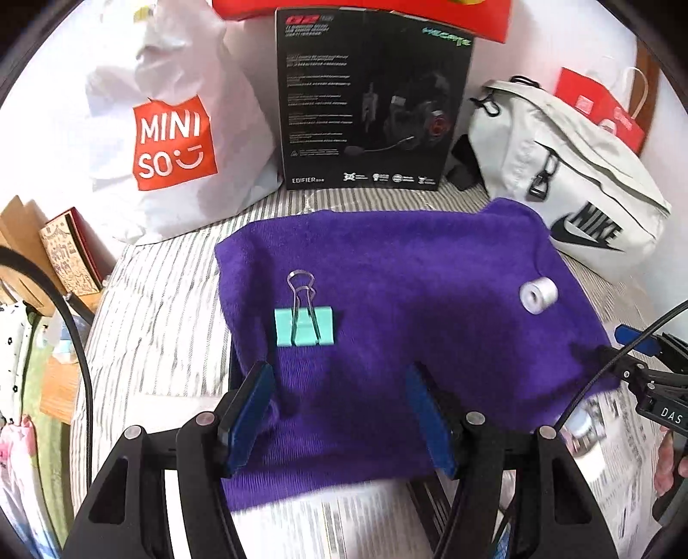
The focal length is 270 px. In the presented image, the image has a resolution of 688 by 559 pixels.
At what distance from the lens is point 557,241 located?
259 mm

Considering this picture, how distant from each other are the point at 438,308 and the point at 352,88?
23.8 cm

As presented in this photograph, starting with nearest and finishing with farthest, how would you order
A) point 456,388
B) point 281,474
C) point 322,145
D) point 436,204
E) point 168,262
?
point 281,474 → point 456,388 → point 168,262 → point 322,145 → point 436,204

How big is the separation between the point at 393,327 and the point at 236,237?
151mm

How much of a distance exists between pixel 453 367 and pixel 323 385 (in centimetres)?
9.8

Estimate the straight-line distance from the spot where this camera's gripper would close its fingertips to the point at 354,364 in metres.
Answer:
0.056

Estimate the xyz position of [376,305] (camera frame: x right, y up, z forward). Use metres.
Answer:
(0.029, -0.005, 0.213)

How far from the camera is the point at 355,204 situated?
0.977ft

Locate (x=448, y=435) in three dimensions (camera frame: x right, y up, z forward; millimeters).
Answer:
(33, -41, 67)

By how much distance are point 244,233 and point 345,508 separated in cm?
22.5

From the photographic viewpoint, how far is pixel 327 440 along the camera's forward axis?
0.153 m

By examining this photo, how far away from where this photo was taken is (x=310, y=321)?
0.186m

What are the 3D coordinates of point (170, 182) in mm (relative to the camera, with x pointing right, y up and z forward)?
(-158, 108, 191)

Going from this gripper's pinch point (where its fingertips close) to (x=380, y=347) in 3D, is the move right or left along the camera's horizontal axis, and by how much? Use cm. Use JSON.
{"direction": "right", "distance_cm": 3.0}

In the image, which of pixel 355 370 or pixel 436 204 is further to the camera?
pixel 436 204

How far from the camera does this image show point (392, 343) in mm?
194

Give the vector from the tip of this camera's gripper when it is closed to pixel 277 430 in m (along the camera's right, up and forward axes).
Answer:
(-0.040, -0.050, 0.023)

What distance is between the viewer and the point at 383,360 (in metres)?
0.186

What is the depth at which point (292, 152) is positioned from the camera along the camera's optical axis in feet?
0.885

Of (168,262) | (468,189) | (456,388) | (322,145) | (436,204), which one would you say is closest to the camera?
(456,388)

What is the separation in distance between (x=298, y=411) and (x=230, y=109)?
0.800 feet

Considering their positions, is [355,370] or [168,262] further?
[168,262]

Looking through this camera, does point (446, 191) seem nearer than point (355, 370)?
No

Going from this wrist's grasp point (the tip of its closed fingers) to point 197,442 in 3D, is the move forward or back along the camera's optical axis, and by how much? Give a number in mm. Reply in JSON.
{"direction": "back", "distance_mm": 70}

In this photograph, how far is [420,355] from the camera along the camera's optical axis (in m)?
0.189

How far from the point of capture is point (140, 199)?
0.196m

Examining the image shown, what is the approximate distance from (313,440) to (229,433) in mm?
100
